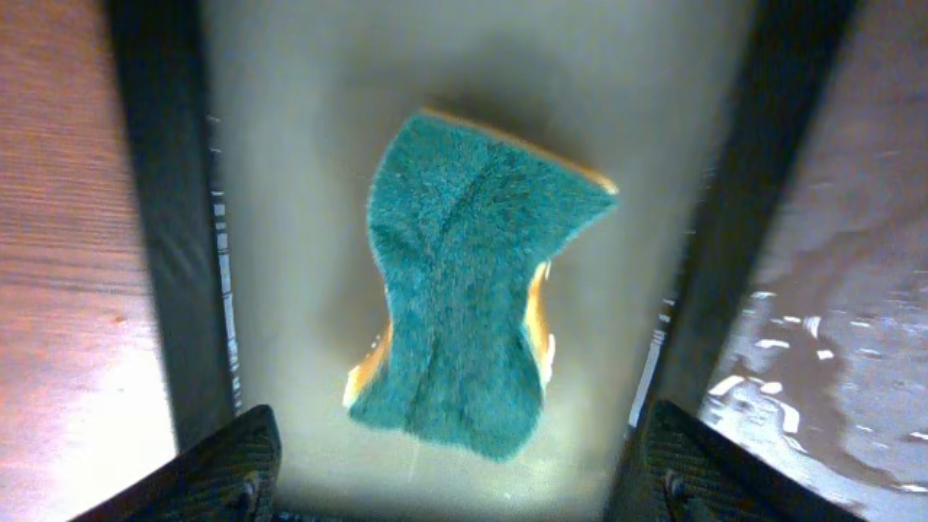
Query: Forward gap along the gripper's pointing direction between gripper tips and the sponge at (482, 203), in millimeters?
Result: 65
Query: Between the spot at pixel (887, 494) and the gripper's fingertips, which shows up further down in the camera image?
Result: the spot at pixel (887, 494)
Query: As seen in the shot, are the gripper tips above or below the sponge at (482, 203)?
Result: below
